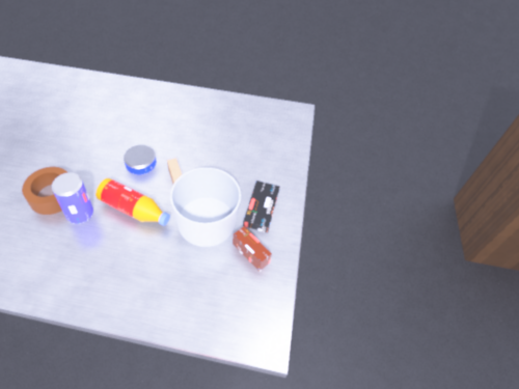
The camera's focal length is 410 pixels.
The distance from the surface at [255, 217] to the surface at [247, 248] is 10.2 cm.
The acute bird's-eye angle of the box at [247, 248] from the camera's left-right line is 46°.
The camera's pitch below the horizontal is 53°.
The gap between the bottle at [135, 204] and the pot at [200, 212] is 1.2 cm.
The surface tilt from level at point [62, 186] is 0°.
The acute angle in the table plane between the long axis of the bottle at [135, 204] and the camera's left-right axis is 26°.
